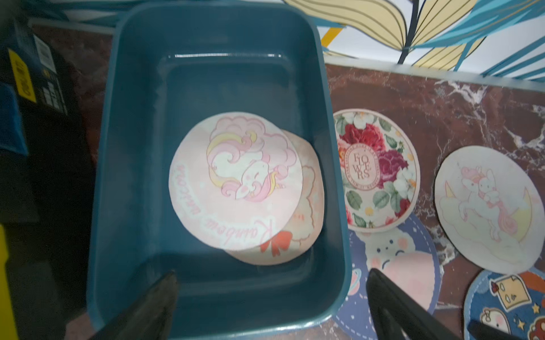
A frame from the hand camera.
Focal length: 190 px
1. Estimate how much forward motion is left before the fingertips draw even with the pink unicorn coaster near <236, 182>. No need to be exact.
0.16 metres
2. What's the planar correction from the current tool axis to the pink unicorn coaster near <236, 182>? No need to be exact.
0.05 metres to the left / 0.04 metres down
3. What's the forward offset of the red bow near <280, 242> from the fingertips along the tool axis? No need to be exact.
0.12 metres
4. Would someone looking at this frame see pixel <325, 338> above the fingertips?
No
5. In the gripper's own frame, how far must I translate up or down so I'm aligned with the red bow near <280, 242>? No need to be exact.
0.11 metres down
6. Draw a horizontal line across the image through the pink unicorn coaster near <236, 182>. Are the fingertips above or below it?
Below
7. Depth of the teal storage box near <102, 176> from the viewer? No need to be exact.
0.19 metres
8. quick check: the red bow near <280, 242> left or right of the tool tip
Right
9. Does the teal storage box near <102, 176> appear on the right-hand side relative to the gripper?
No
